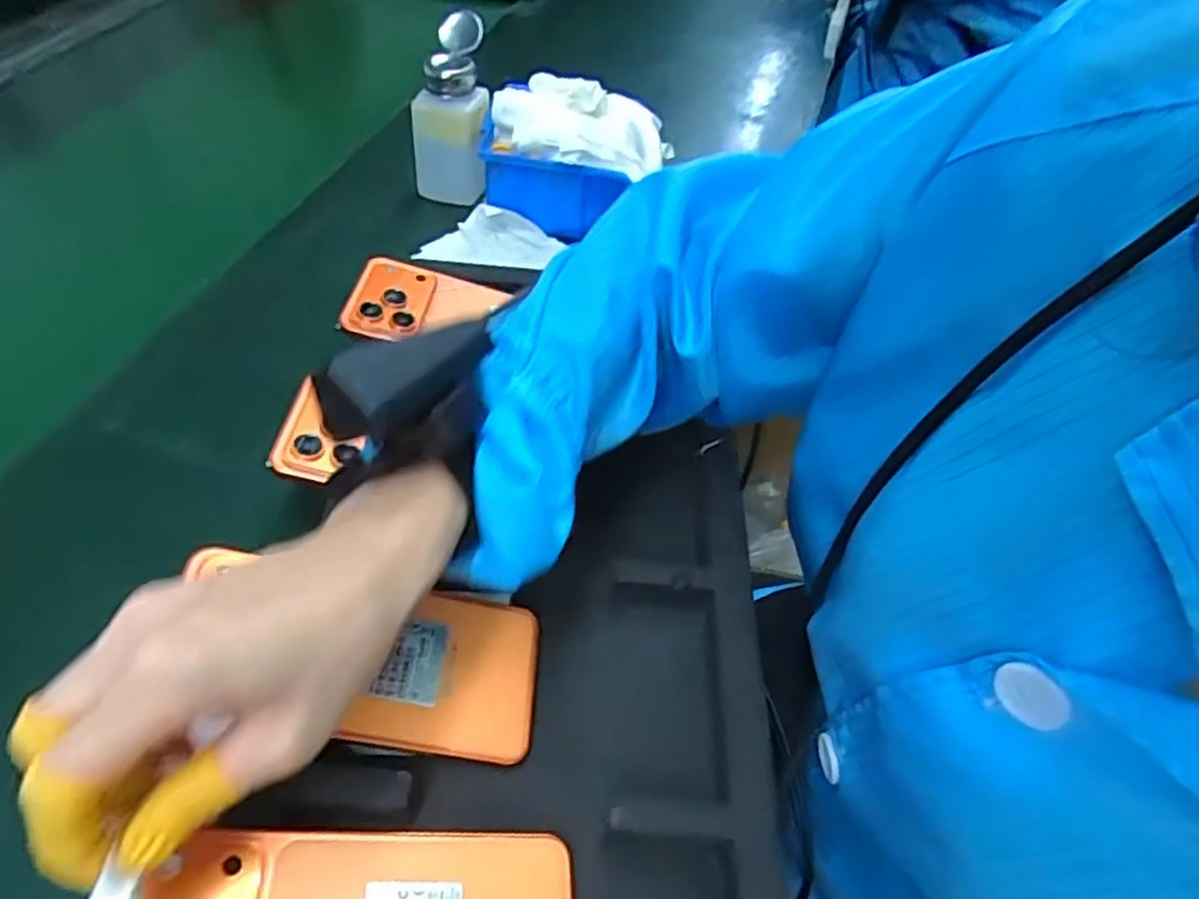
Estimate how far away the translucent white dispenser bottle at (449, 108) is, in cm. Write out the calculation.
Endpoints: (454, 10), (454, 206)
True span: about 16.1 cm
Span in the image = 206 - 10 = 196 px
Focal length: about 740 px
Depth = focal length * true span / span in the image = 740 * 16.1 / 196 = 60.8 cm
